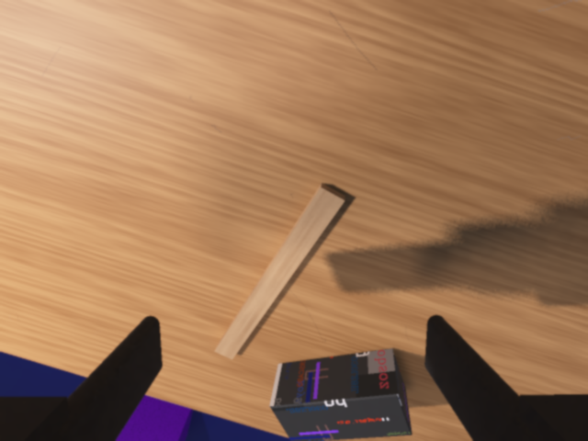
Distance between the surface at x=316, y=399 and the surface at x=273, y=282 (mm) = 74
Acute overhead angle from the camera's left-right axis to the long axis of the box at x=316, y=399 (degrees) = 21
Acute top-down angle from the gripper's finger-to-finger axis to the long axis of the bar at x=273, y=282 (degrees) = 62
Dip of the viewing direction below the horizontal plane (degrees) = 59
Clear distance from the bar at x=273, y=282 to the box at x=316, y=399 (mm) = 29
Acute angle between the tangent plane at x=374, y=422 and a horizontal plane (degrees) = 0
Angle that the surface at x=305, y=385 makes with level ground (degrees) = 90
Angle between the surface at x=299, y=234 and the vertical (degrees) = 90
